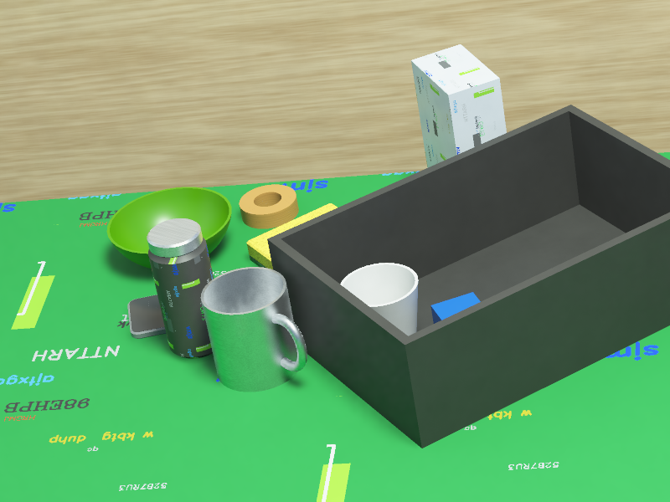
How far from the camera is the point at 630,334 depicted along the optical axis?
2.280m

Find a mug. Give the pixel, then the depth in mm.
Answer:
(252,330), 2278 mm

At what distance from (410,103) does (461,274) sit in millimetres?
591

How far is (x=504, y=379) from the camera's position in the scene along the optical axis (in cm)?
221.5

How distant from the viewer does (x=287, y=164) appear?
3059 mm

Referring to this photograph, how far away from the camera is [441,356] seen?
216.1 centimetres

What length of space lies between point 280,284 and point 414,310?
0.452 feet

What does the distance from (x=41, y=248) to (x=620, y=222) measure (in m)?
0.660

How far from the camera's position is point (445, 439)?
220.0 centimetres

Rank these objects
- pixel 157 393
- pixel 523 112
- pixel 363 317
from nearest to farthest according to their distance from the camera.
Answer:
pixel 363 317, pixel 157 393, pixel 523 112

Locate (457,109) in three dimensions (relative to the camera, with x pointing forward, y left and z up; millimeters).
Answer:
(2447, -130, 150)

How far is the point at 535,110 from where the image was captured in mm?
2974

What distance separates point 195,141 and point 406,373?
97.1 cm

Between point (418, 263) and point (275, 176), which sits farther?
point (275, 176)

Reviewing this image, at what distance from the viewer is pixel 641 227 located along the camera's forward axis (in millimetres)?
2242

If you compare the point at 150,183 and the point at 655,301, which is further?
the point at 150,183

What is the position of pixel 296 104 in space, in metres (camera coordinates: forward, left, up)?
(3.008, 0.051, 0.191)

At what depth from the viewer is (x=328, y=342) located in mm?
2296
